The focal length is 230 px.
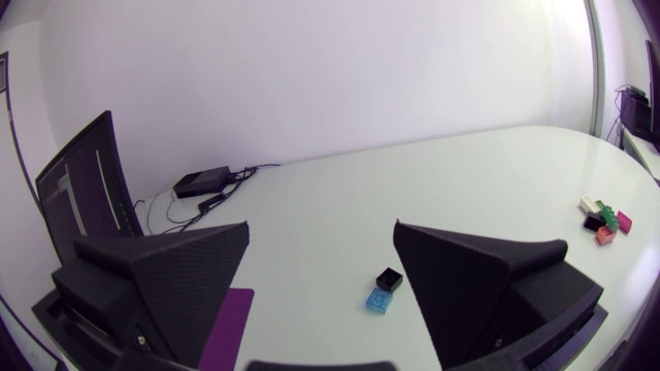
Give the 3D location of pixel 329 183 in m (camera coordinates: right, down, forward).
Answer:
(0.031, 0.048, 0.688)

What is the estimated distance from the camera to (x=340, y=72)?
728mm

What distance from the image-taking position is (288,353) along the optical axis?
0.260m

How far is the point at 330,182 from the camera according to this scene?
69.2 centimetres

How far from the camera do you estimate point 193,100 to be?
2.652 ft

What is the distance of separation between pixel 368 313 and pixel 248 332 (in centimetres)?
19.8

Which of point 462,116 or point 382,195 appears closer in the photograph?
point 382,195

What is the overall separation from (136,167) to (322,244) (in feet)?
3.721

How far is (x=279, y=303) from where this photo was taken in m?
0.352

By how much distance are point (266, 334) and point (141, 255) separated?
1.163 feet

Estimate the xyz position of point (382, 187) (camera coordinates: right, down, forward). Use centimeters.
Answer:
(16.7, 5.1, 60.4)

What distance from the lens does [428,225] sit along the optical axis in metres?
0.434

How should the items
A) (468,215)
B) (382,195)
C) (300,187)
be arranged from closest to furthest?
(468,215) → (382,195) → (300,187)

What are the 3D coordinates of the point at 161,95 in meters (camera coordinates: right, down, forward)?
(-0.673, -0.308, 0.802)

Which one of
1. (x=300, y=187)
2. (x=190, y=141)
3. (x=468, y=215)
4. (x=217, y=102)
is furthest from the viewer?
(x=190, y=141)

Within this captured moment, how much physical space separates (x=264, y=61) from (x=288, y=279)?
2.205 feet

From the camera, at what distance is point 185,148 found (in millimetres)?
912

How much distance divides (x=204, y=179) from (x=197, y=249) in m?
0.845

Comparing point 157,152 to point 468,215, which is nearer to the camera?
point 468,215

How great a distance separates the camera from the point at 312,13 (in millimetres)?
641

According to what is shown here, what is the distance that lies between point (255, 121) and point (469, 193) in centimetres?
73.3

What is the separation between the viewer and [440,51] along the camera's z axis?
0.650 meters

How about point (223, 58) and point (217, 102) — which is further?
point (217, 102)
